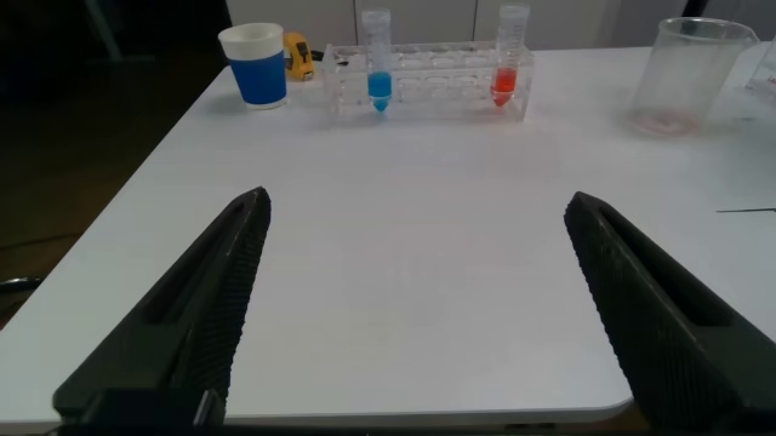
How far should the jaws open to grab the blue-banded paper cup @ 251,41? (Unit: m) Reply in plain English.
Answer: roughly 0.061 meters
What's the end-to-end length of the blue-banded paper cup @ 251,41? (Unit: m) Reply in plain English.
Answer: Approximately 0.105 meters.
